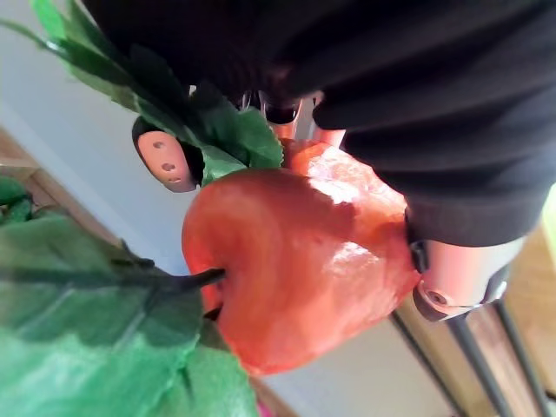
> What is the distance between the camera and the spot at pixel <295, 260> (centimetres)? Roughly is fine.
6
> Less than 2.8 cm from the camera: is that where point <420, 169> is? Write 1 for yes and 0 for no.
0
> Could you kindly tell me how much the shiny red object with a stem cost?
I'm sorry, but I can't tell its price from the photo.
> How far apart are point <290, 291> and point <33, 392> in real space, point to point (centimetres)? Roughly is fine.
5
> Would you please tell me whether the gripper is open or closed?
Partly closed, around an object.
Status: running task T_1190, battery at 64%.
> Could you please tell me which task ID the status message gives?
The status message gives the task ID as T_1190.
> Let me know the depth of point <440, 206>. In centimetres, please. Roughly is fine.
6
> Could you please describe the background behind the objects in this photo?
The background is blurry and brightly lit, with pale grey-white and tan areas.
